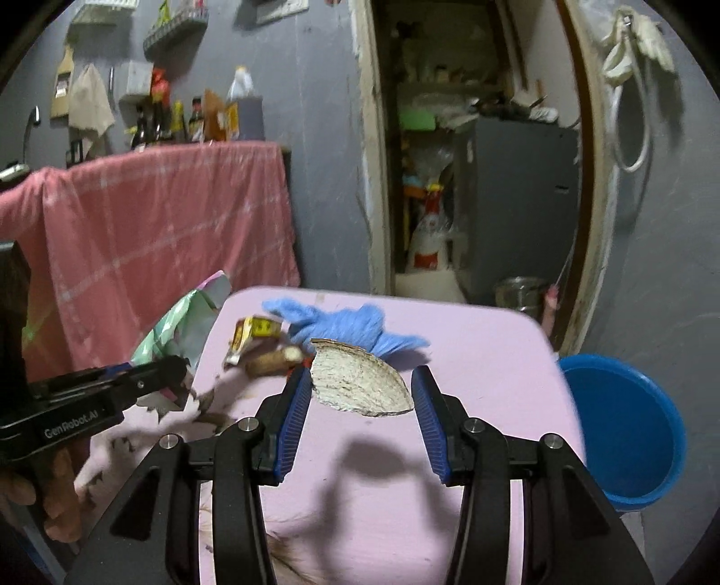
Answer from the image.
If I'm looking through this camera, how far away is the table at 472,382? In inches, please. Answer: 9 inches
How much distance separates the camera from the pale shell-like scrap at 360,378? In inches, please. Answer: 5 inches
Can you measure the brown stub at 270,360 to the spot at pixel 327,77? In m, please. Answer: 0.73 metres
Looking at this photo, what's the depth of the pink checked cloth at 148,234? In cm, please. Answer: 30 centimetres
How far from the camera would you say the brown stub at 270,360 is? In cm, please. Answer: 24 centimetres
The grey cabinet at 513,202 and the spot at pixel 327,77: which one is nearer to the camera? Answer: the spot at pixel 327,77
